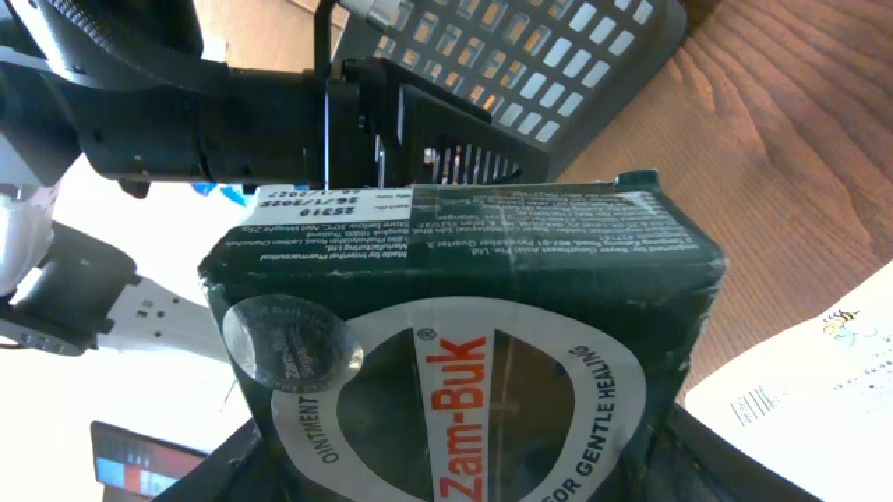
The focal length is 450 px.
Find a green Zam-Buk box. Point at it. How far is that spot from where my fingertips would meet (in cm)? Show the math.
Where the fingertips would meet: pixel (441, 415), depth ≈ 9.5 cm
Green Zam-Buk box: pixel (463, 322), depth ≈ 6.1 cm
Forward = object depth - fingertip depth = 6.1 - 9.5 = -3.4 cm
Right of the fingertips ≈ 0.3 cm
Down from the fingertips ≈ -2.5 cm
Total distance = √(forward² + right² + down²) = √((-3.4)² + 0.3² + (-2.5)²) = 4.2 cm
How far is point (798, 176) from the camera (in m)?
0.26
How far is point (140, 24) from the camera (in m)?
0.16
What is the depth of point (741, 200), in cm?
28.7
